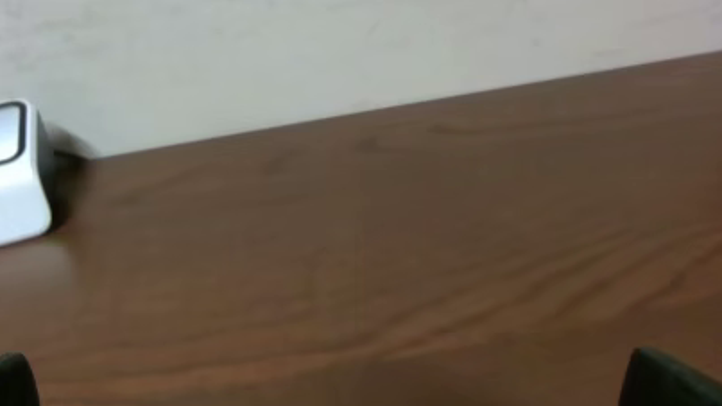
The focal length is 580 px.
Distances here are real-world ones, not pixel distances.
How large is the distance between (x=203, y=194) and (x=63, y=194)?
14.5cm

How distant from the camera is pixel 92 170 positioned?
563 millimetres

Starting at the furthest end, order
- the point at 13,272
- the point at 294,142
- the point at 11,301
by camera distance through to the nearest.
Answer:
the point at 294,142 > the point at 13,272 > the point at 11,301

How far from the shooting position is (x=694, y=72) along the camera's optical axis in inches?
24.18

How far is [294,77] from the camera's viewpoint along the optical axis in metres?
0.577

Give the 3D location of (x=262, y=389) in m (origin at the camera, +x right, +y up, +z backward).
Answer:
(-0.053, -0.100, -0.310)

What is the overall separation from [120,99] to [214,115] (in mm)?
92

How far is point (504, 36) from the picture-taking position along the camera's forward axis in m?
0.596

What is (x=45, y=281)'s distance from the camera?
409 millimetres

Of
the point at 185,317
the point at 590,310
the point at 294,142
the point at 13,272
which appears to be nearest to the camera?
the point at 590,310

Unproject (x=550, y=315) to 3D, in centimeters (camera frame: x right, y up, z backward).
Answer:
(10.7, -6.4, -33.9)

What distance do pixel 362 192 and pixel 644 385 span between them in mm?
387

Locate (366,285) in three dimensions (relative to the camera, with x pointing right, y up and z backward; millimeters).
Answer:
(3, -53, -376)

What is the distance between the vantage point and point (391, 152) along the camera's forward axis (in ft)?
1.730

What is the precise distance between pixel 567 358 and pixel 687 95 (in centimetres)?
37.3

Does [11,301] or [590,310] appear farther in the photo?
[11,301]

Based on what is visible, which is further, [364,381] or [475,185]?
[475,185]

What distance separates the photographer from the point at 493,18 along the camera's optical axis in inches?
23.02

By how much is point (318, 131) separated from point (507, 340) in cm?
32.4

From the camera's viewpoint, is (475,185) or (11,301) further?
(475,185)

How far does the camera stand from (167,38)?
0.534 metres

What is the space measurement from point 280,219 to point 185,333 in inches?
5.14

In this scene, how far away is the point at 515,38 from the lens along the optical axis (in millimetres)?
599
